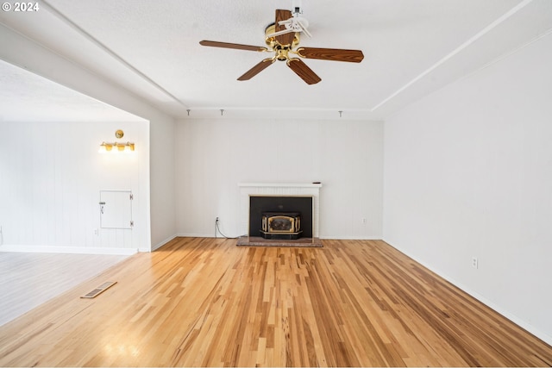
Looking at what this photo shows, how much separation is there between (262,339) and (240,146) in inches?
154

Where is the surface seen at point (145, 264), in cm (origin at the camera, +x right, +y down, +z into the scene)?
(-202, 124, 361)

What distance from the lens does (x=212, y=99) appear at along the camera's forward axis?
3908 mm

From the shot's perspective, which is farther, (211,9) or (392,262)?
(392,262)

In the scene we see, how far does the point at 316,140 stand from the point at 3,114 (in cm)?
552

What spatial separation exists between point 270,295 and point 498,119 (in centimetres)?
312

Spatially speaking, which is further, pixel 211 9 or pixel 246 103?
pixel 246 103

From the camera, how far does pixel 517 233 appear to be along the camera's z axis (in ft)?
7.41

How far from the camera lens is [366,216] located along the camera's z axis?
16.8 feet

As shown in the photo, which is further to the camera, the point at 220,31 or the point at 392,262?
the point at 392,262

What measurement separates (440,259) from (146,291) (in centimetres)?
390

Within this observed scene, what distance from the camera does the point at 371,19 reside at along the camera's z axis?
1884mm

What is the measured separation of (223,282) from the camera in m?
3.02

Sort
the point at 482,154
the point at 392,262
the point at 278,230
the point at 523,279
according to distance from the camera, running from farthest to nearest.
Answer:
the point at 278,230 > the point at 392,262 > the point at 482,154 > the point at 523,279

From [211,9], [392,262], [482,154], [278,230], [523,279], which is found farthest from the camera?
[278,230]

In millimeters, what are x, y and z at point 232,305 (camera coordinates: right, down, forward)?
(-461, 1289, 2469)

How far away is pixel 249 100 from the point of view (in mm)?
3939

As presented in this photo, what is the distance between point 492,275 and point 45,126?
7.18 metres

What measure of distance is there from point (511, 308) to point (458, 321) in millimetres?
570

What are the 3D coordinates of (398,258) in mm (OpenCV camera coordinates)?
(2071, 1264, 3926)

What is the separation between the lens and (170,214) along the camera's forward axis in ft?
16.4

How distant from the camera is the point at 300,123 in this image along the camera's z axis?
512cm

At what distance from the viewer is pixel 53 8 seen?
178cm
